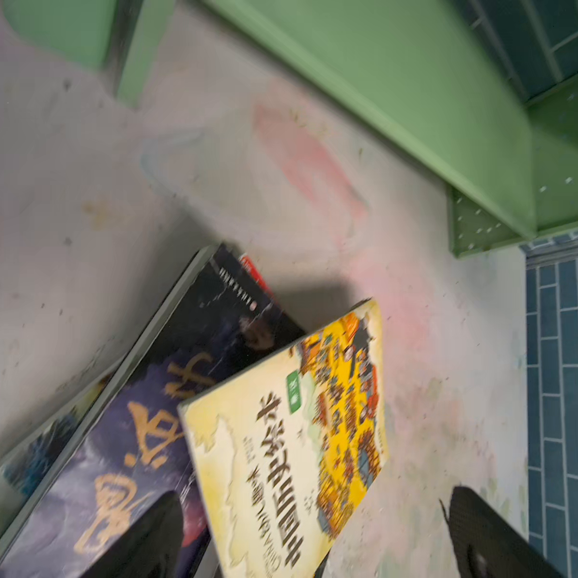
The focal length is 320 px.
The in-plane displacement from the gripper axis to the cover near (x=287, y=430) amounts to 2.2 cm left and 9.6 cm down.
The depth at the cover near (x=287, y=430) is 24.1 cm.
